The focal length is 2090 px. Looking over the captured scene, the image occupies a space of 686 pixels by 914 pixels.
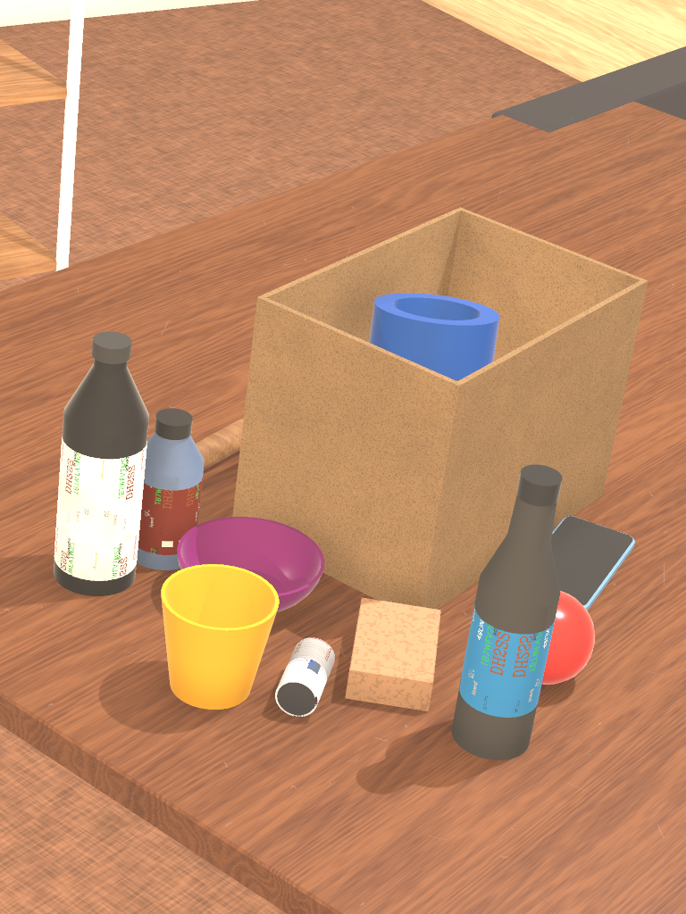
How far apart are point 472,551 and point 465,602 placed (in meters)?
0.044

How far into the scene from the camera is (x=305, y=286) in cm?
175.0

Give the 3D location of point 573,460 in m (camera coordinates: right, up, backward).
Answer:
(0.203, -0.003, -1.851)

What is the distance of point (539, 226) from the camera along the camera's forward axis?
8.159 feet

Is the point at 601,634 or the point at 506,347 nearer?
the point at 601,634

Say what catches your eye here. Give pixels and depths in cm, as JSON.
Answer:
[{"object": "cup", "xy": [211, 652], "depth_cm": 154.4}]

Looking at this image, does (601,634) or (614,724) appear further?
(601,634)

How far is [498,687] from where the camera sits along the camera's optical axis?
60.54 inches

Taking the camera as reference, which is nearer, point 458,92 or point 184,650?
point 184,650

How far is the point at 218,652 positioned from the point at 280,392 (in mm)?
272

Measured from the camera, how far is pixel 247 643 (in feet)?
5.079

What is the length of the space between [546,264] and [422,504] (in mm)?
321

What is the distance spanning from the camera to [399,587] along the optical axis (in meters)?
1.720

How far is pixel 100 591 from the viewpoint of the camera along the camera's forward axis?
169.3cm

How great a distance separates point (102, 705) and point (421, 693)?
243mm

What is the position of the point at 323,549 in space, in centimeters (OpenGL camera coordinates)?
(-1.6, -7.8, -175.7)

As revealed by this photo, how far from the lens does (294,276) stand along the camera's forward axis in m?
2.278

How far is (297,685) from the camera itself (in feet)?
5.159
